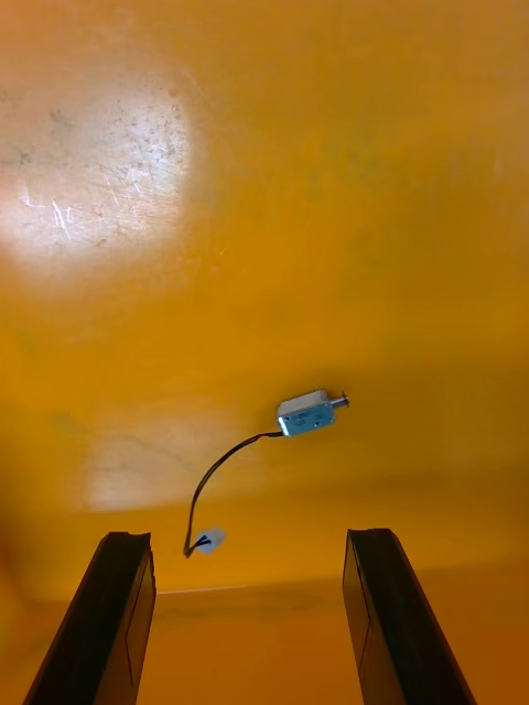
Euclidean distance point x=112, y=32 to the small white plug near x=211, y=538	19.8 centimeters.
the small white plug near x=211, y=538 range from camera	19.7 centimeters.
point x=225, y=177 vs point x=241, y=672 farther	Point x=241, y=672.
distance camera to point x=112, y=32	13.3 centimeters.
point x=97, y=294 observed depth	16.0 centimeters.
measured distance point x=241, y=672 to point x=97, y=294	16.2 centimeters.
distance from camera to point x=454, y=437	17.6 centimeters.
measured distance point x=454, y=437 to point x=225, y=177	13.5 centimeters.
